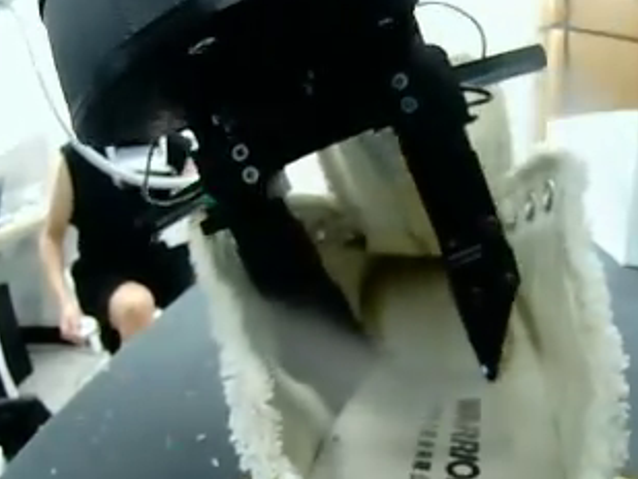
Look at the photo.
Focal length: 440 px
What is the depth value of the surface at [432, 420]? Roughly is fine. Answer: Estimated at 0.12 metres.
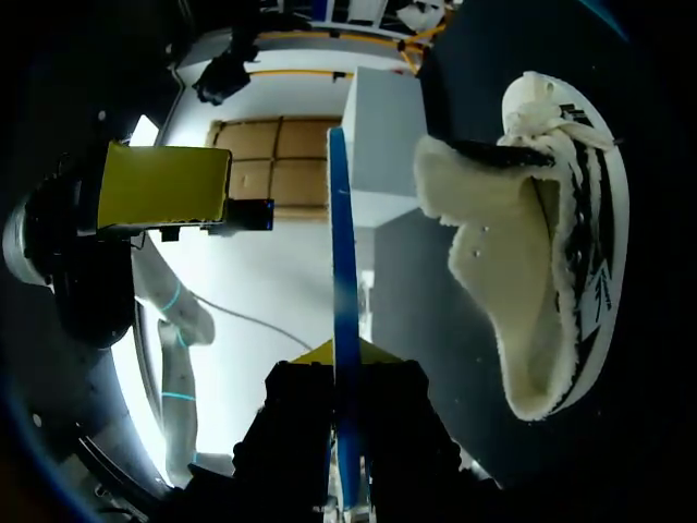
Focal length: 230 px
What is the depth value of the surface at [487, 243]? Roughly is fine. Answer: Estimated at 0.13 metres.
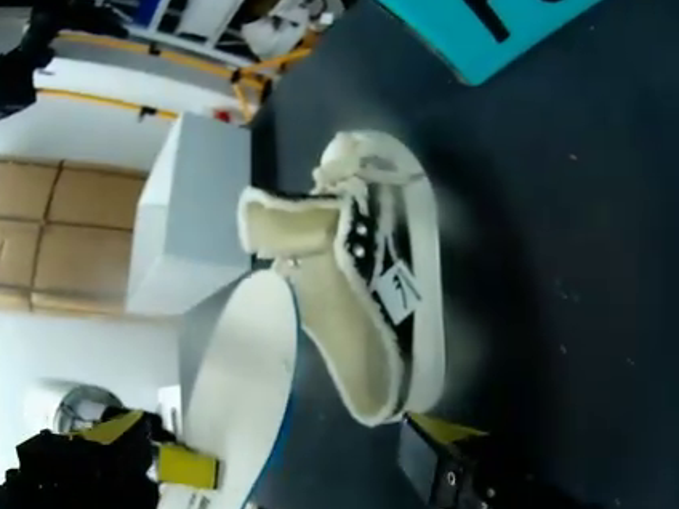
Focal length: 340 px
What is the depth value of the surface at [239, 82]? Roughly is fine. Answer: Estimated at 2.09 metres.
